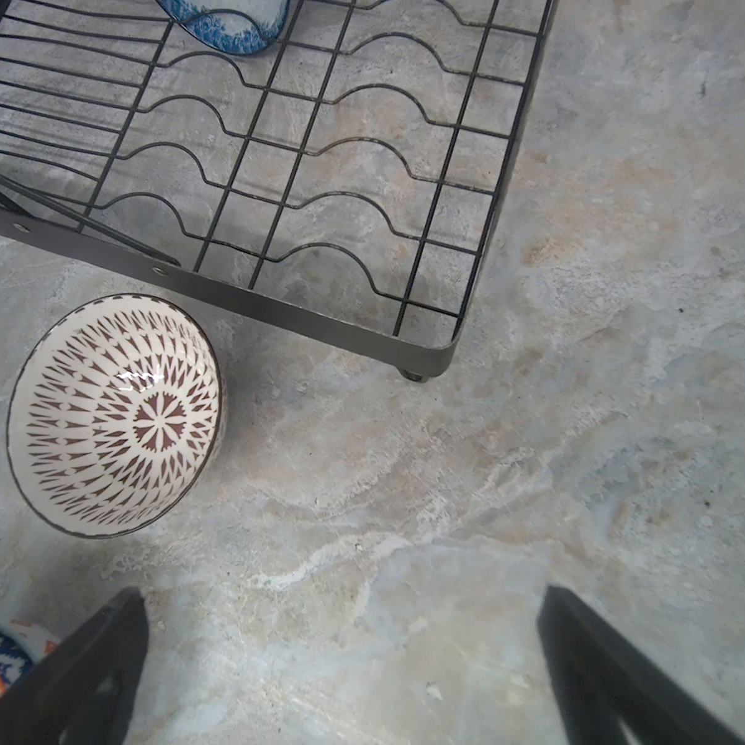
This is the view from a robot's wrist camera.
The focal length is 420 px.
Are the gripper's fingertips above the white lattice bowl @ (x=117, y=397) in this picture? Nope.
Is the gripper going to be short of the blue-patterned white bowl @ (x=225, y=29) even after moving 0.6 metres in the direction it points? Nope.
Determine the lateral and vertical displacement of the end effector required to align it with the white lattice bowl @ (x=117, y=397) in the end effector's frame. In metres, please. 0.135 metres left / 0.039 metres down.
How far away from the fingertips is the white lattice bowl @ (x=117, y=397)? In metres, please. Around 0.212 metres.
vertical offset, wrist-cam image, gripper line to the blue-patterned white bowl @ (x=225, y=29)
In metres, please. 0.158 metres up.
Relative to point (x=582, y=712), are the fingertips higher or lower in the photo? Higher.
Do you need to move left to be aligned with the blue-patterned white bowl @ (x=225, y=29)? Yep.
